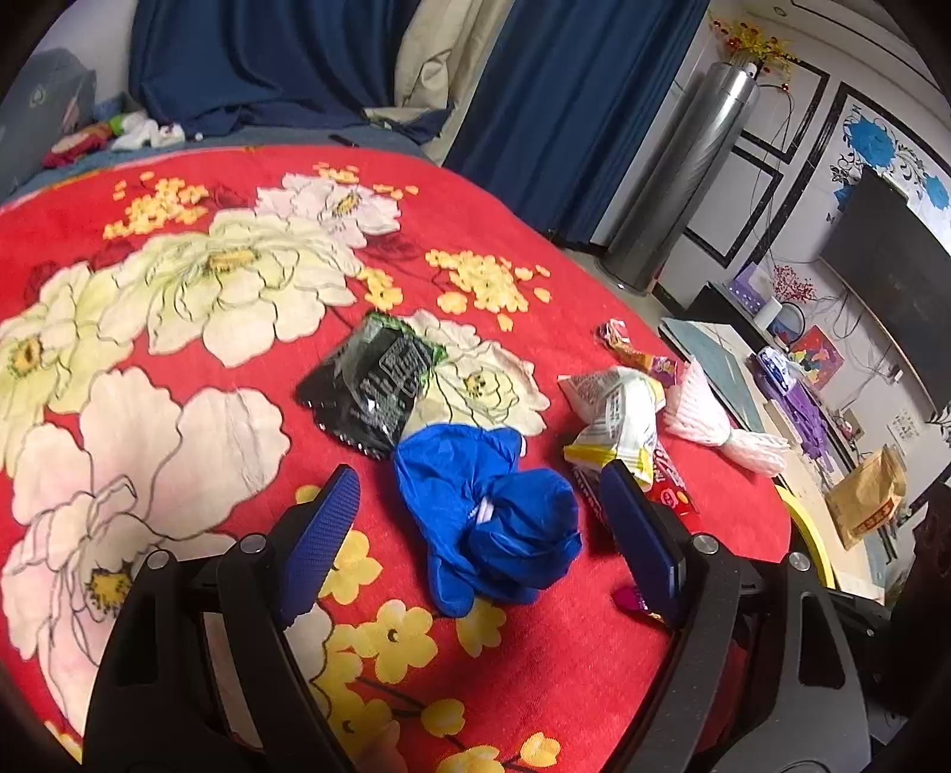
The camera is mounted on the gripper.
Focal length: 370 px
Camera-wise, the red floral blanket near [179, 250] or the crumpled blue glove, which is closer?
The crumpled blue glove.
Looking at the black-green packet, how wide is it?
0.042 m.
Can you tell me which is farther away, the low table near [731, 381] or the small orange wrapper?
The low table.
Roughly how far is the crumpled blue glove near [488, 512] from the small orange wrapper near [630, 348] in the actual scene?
0.227 m.
